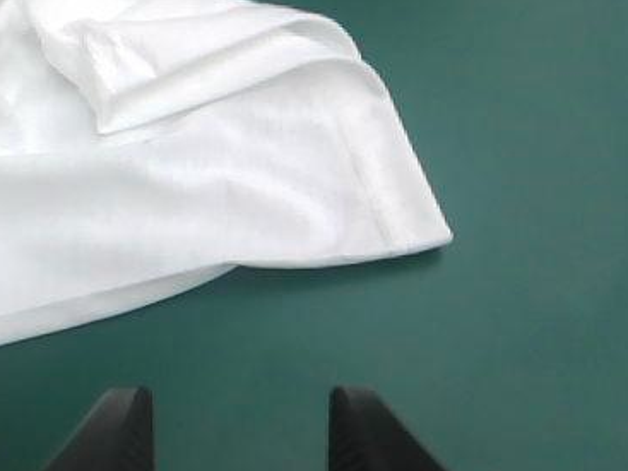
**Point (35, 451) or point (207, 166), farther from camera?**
The more distant is point (207, 166).

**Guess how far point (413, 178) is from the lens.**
305mm or so.

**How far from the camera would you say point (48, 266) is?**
Looks like 285mm.

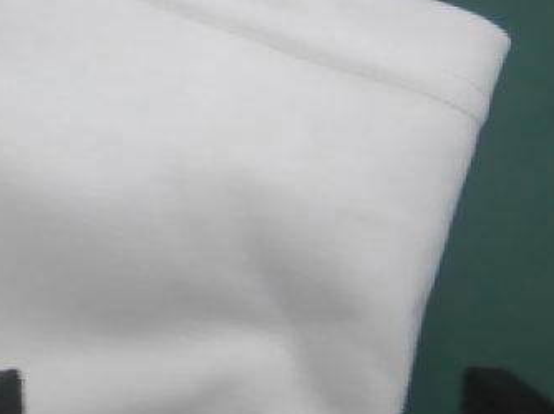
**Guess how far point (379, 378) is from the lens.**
212mm or so.

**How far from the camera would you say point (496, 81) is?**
Looks like 220mm.

